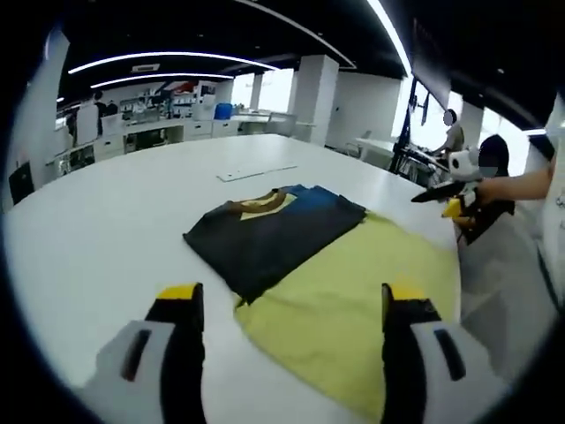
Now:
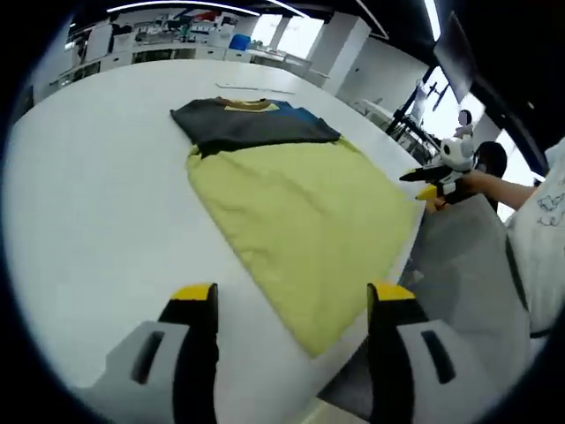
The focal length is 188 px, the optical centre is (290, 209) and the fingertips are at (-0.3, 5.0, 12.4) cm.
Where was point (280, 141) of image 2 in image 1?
[316, 249]
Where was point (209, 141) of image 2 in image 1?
[252, 285]
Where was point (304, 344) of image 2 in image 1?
out of view
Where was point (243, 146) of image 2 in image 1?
[284, 274]
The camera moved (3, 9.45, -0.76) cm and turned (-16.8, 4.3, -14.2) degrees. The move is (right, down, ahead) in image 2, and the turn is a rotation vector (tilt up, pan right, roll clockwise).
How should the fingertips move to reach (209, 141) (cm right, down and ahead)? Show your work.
Same point in image 1: (252, 285)
Lens distortion: too large to triangulate
Depth ≈ 21.9 cm
Right of the camera ≈ -10.7 cm
Down from the camera ≈ -8.9 cm
Offset = (right, down, depth) - fingertips = (-10.7, -8.9, 21.9) - (-0.3, 5.0, 12.4) = (-10.4, -13.9, 9.5) cm
Would closing now pinch that exact spot? no
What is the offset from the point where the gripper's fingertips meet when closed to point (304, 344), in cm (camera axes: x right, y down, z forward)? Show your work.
Same point in image 1: out of view, so can't triangulate
Depth ≈ 12.0 cm
Right of the camera ≈ 1.1 cm
Down from the camera ≈ 10.7 cm
Offset = (right, down, depth) - fingertips = (1.1, 10.7, 12.0) - (-0.3, 5.0, 12.4) = (1.4, 5.7, -0.4) cm
Would closing now pinch that exact spot? no
